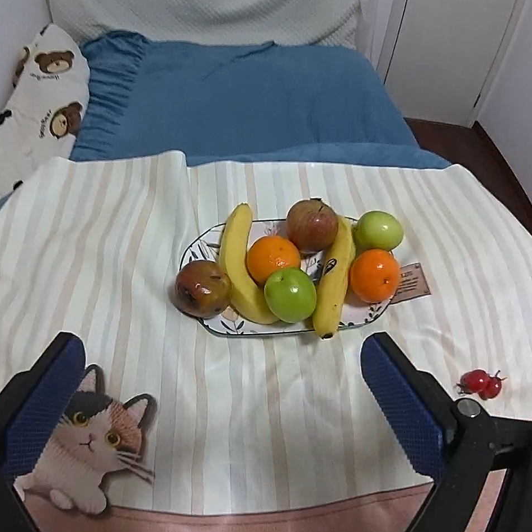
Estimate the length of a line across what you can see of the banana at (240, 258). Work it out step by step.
True size ≈ 13.2 cm
Edge pixels: (230, 215), (255, 322)
Size in pixels = √((255 - 230)² + (322 - 215)²) = 110 px
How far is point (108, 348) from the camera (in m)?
0.339
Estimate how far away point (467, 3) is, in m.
1.142
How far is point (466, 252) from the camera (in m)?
0.370
